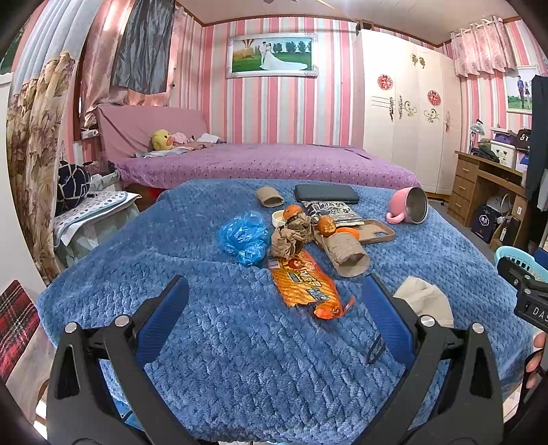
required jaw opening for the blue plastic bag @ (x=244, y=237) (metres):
0.067
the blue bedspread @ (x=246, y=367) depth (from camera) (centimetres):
14.2
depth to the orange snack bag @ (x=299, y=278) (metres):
0.230
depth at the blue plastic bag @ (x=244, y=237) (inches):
10.2
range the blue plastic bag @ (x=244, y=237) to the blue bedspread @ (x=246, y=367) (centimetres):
15.5
